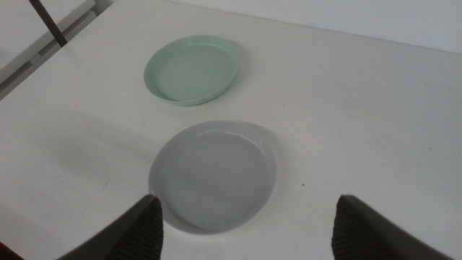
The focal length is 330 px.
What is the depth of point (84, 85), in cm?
66.6
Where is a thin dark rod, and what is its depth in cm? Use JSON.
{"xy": [55, 29], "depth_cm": 76.0}
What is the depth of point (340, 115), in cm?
51.1
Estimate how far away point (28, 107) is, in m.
0.65
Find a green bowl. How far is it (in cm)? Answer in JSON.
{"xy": [191, 68], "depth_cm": 63.7}
